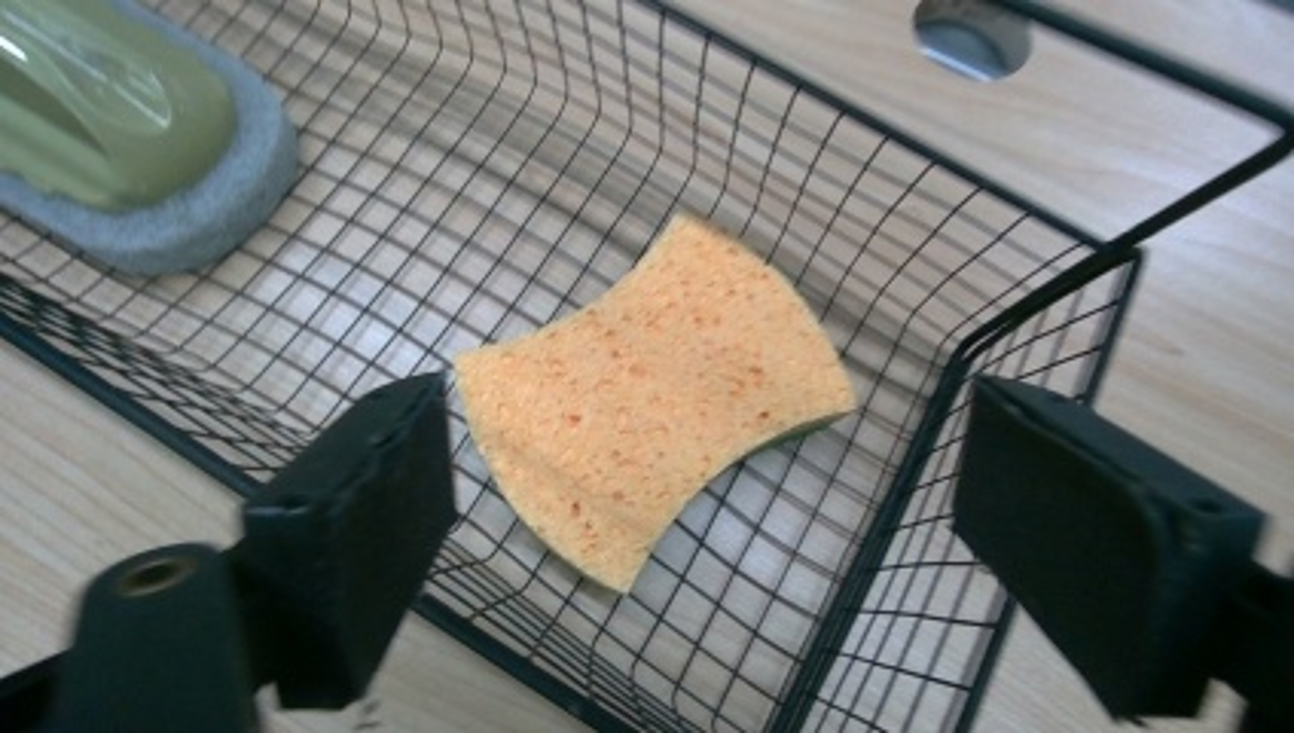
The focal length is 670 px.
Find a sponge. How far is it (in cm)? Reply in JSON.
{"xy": [618, 404], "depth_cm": 18.0}
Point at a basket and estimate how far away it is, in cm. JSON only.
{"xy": [520, 126], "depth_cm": 24.2}
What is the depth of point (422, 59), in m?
0.250
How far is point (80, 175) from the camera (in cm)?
19.3
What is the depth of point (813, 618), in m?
0.191
